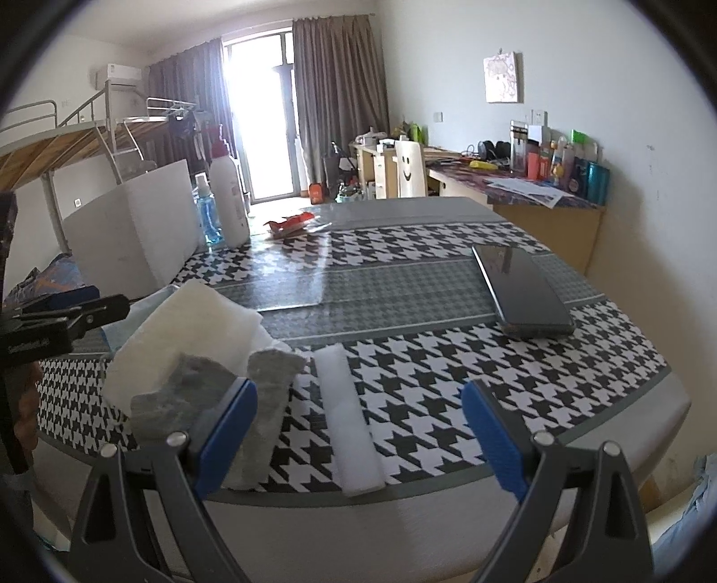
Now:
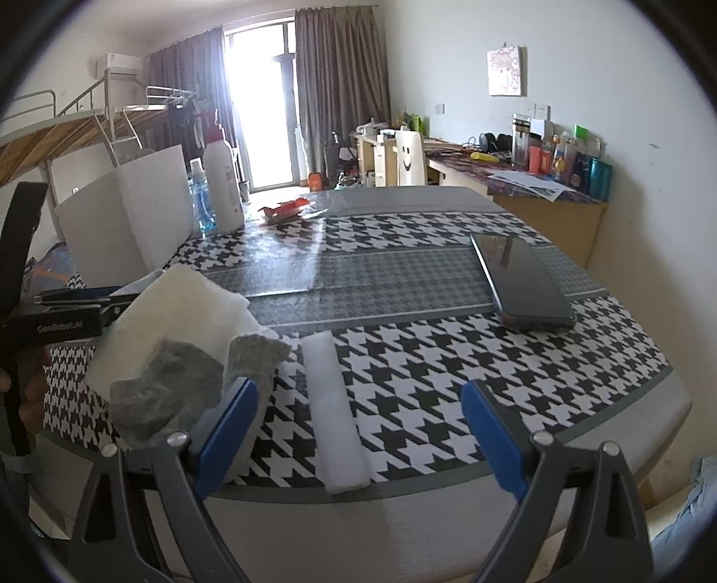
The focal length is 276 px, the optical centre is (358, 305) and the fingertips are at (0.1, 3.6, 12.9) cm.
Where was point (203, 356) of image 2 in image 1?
[220, 370]
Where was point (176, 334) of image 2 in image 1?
[193, 348]
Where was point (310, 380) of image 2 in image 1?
[324, 391]
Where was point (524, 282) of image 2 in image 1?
[525, 291]
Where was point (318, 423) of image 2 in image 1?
[333, 431]
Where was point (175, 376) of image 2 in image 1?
[194, 390]
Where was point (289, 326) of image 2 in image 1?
[301, 339]
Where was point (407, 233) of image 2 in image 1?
[410, 246]
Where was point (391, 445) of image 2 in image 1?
[403, 450]
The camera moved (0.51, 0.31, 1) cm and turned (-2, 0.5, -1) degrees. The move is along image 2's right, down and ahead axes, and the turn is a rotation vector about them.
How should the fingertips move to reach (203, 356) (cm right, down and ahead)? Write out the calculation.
Same point in image 1: (220, 370)
Lens distortion: too large to triangulate
Depth ~ 15.2 cm
Right of the camera ~ -9.8 cm
Down from the camera ~ 3.2 cm
From the fingertips = (right, down, depth) - fingertips = (-9.8, 3.2, 15.2) - (0.1, 3.6, 12.9) = (-9.9, -0.4, 2.3) cm
Would closing now pinch that exact spot? no
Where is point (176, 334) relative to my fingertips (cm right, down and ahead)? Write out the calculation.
Same point in image 1: (193, 348)
Lens distortion: too large to triangulate
Depth ~ 14.9 cm
Right of the camera ~ -11.8 cm
Down from the camera ~ 1.8 cm
From the fingertips = (right, down, depth) - fingertips = (-11.8, 1.8, 14.9) - (0.1, 3.6, 12.9) = (-11.9, -1.8, 2.0) cm
Would closing now pinch that exact spot? no
